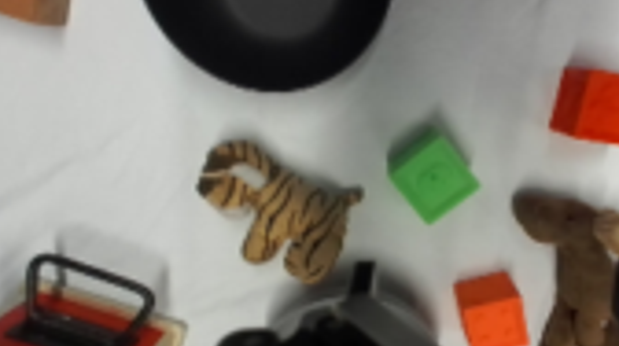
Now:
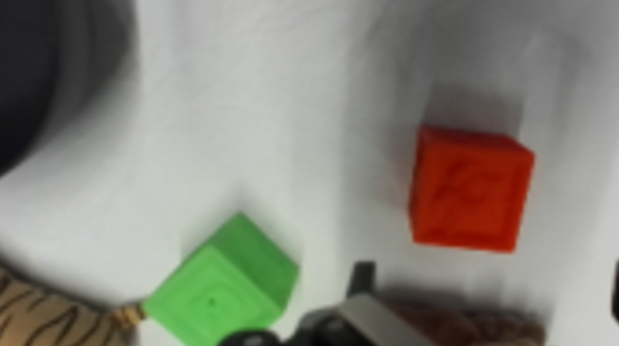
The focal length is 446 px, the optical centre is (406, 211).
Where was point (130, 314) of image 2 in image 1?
[350, 197]
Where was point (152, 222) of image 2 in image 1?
[373, 131]
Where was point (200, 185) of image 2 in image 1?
[411, 105]
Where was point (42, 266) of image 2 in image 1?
[290, 161]
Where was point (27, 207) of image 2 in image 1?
[289, 117]
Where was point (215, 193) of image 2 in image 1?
[420, 111]
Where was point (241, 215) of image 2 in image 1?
[436, 127]
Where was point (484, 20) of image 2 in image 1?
out of view
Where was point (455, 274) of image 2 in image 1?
[575, 177]
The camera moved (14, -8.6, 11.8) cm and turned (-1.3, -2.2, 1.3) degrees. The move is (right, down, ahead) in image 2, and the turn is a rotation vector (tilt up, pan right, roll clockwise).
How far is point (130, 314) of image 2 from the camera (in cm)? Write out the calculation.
Match in image 1: (350, 197)
Lens distortion: small
Corrected for the turn = (350, 197) rotated by (1.3, 2.2, -1.3) degrees = (367, 188)
Parallax in x = 367 - 130 = 237 px
Pixels from centre = 367 - 406 = -39 px
Depth = (focal length * move right - pixels from centre * move ahead) / parallax = (446 * 14 - (-39) * 11.8) / 237 = (6244 - (-460.2)) / 237 = 6704.2 / 237 = 28.3 cm
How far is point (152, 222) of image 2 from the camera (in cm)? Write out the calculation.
Match in image 1: (373, 131)
Lens distortion: small
Corrected for the turn = (373, 131) rotated by (1.3, 2.2, -1.3) degrees = (388, 121)
Parallax in x = 388 - 152 = 236 px
Pixels from centre = 388 - 406 = -18 px
Depth = (focal length * move right - pixels from centre * move ahead) / parallax = (446 * 14 - (-18) * 11.8) / 236 = (6244 - (-212.4)) / 236 = 6456.4 / 236 = 27.4 cm
